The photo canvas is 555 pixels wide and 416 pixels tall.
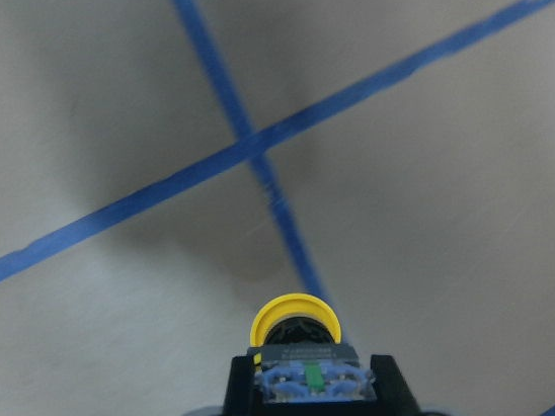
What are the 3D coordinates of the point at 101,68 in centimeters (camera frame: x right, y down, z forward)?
(-8.3, -6.6, 22.3)

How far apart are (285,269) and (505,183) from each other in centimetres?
14.1

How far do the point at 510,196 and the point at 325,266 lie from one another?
121mm

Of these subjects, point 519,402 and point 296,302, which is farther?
point 519,402

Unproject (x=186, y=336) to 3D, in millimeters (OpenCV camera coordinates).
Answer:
(-48, 68, 246)

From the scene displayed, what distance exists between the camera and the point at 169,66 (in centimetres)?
23.0

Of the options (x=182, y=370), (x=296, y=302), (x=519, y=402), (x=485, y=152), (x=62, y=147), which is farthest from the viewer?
(x=519, y=402)

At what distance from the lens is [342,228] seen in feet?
0.849

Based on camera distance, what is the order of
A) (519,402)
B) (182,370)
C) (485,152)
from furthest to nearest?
(519,402)
(485,152)
(182,370)

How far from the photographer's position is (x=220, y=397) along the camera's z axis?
25.3 centimetres

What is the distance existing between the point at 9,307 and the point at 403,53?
0.239 meters

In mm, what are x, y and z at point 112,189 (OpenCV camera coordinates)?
(-81, -9, 230)

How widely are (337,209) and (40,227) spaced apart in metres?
0.151

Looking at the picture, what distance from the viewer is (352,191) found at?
25.8cm

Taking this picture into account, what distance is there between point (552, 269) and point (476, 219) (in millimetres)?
65

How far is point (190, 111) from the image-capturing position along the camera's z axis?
9.23 inches

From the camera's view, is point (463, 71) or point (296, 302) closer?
point (296, 302)

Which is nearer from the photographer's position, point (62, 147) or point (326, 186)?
point (62, 147)

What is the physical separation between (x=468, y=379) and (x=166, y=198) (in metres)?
0.212

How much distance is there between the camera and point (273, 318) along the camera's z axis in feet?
0.628

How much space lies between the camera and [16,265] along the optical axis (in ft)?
0.735

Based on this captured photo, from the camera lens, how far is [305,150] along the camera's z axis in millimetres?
249

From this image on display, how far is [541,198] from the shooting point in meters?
0.285
